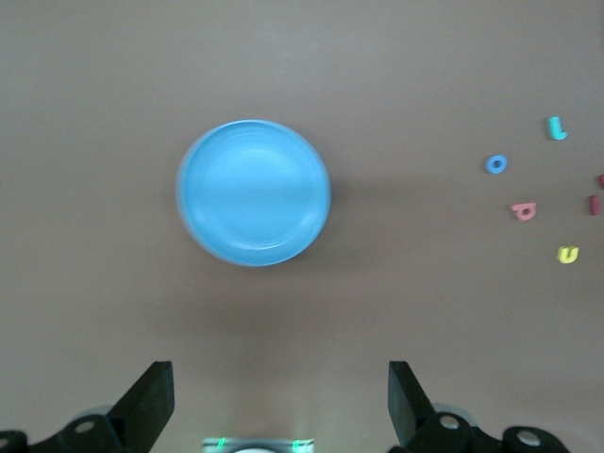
The lateral move that lines the hand up with the blue plate at x=252, y=184 is 61mm to the left.
The fingertips would come level with the blue plate at x=252, y=184 after a forward move of 341mm.
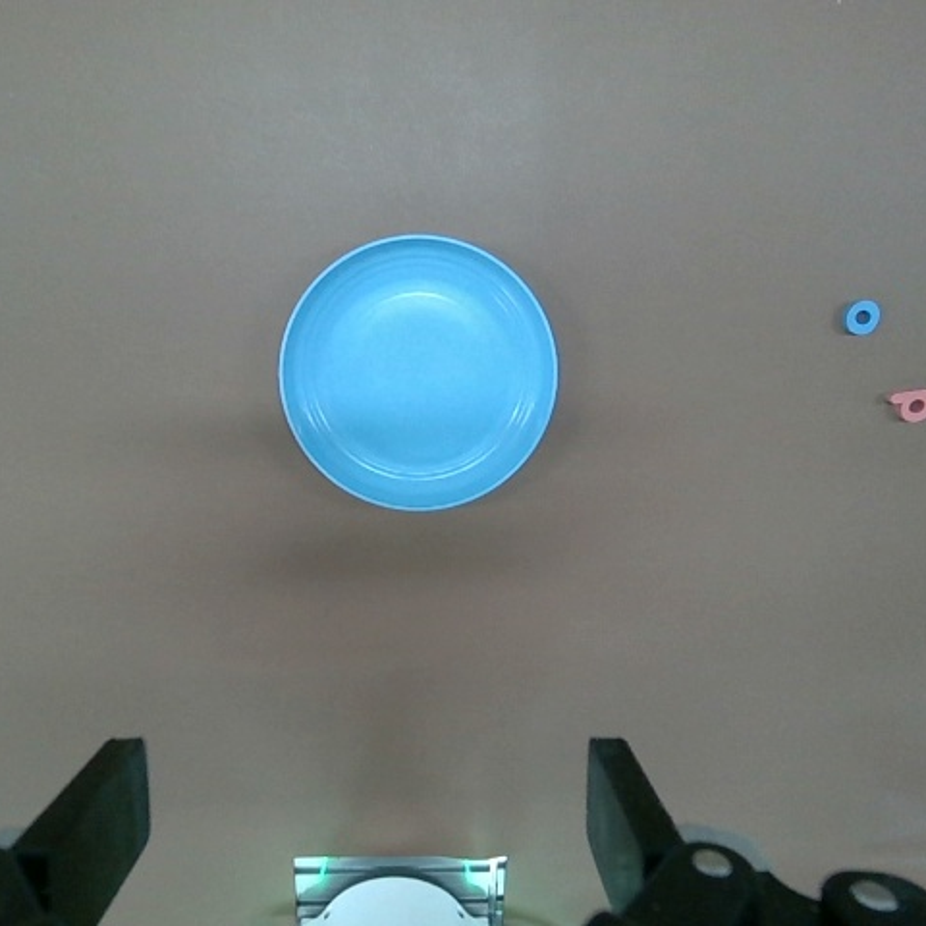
The lateral move that lines the hand up with the blue plate at x=417, y=367 is 10mm to the right.
The fingertips would come level with the blue plate at x=417, y=367 after a forward move of 392mm.
